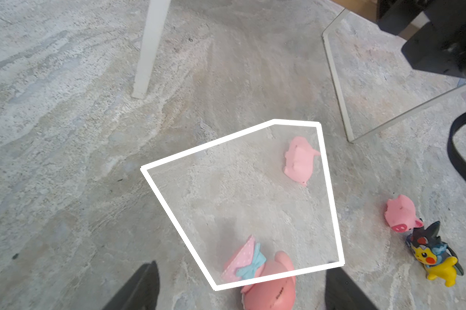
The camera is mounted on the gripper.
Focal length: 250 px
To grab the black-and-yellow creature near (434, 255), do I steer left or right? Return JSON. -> {"answer": "right"}
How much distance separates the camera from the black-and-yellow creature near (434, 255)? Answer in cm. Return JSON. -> {"answer_cm": 28.6}
